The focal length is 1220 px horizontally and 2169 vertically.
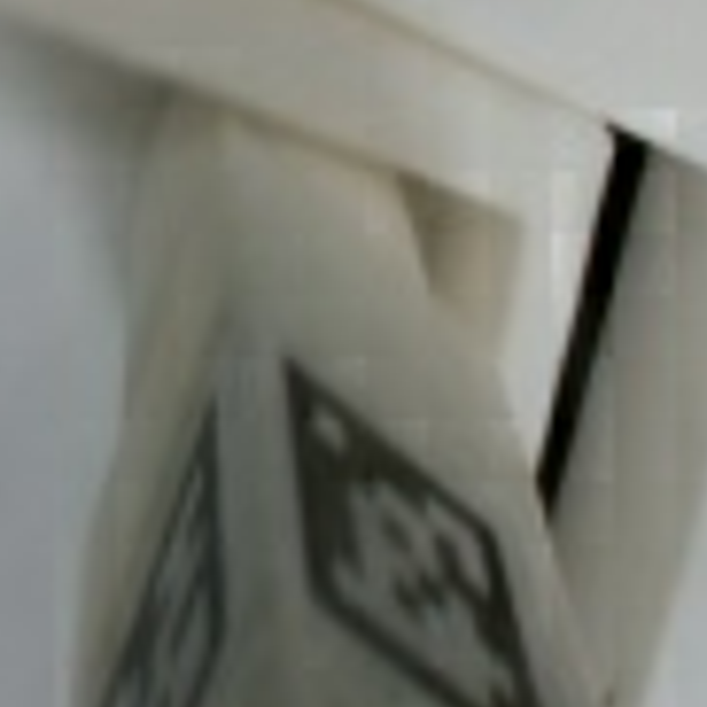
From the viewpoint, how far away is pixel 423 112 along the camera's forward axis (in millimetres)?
115

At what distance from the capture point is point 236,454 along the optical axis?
3.27 inches

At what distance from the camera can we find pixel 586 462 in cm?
14.3

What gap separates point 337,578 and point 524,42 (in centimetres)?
4.5

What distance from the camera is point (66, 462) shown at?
148 millimetres

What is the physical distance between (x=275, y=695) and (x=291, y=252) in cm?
4.3

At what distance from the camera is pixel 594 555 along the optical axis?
0.464 feet

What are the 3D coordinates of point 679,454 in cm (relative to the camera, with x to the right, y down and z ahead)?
(3.5, 0.6, 13.2)

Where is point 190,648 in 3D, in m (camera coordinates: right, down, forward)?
(-0.010, 0.010, 0.073)

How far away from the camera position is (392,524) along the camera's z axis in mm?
90

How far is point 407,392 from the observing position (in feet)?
0.351

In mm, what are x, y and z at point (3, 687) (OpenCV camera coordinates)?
(-44, 24, 155)

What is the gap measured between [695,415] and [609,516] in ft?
0.044

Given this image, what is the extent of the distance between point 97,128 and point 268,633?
0.245 feet

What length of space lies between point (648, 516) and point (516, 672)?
0.050 meters

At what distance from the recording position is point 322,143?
12.0 cm

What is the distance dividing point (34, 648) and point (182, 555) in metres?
0.083

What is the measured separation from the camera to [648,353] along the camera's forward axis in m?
0.136
